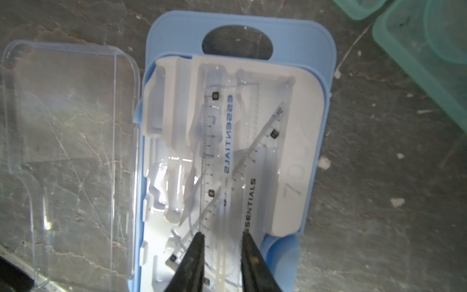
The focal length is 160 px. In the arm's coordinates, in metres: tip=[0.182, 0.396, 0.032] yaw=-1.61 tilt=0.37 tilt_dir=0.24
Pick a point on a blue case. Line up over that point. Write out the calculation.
Blue case: at (304, 46)
Spot straight below the gripper: (226, 239)
Offset right in the image ≈ 0.038 m
Offset up in the image ≈ 0.100 m
Image right, in the arm's axes = (cos(yaw), sin(yaw)) = (cos(-1.61), sin(-1.61)) = (-0.039, -0.999)
Image up, in the arm's axes = (-sin(yaw), cos(yaw)) = (0.999, -0.039)
Move = offset right · image right + offset up · image up = 0.038 · (-0.039, -0.999) + 0.100 · (0.999, -0.039) = (0.098, -0.042) m
Goal = tip + move = (0.182, 0.396) + (0.098, -0.042) = (0.280, 0.354) m
Distance to move = √(0.098² + (-0.042)²) = 0.107 m
Lined up before moving (within 0.02 m)? 0.107 ≥ 0.02, so no
